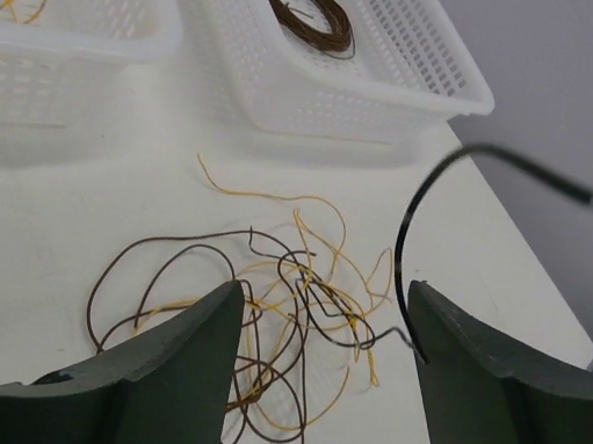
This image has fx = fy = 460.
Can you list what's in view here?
Tangled brown and yellow wires, white plastic baskets, dark gripper fingers

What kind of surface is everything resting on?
It is a plain, pale, off-white surface, like a tabletop.

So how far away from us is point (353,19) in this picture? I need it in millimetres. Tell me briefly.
Point (353,19) appears at a camera distance of 575 millimeters.

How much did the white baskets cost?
Can't tell from the photo

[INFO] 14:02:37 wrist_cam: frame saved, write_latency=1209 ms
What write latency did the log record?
1209 ms

